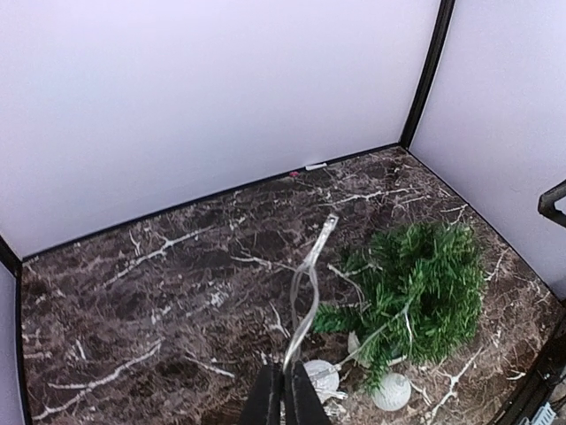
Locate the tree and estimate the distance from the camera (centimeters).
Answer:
(416, 289), 25.8 centimeters

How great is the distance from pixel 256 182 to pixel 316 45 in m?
0.359

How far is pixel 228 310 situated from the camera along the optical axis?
50.0 cm

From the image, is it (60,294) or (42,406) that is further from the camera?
(60,294)

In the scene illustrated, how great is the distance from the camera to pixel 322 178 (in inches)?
30.02

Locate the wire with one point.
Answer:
(306, 282)

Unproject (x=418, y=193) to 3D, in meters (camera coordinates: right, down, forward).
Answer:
(0.383, -0.054, 0.750)

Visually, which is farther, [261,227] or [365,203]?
[365,203]

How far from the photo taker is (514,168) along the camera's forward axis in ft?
2.076

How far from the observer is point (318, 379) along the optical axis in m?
0.298

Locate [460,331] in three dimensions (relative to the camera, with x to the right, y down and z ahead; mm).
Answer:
(194, 124, 261)

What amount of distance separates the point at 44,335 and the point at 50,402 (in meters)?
0.130

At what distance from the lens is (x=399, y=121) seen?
893 mm

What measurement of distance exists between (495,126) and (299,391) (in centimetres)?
87.1

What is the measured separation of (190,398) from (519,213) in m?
0.887

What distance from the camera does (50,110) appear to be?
0.405 metres

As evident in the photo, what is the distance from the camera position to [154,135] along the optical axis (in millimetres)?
551

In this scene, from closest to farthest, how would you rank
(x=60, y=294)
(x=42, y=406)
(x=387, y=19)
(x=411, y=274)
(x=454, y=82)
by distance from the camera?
(x=411, y=274) < (x=42, y=406) < (x=60, y=294) < (x=387, y=19) < (x=454, y=82)

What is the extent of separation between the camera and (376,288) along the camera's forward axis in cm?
30.1
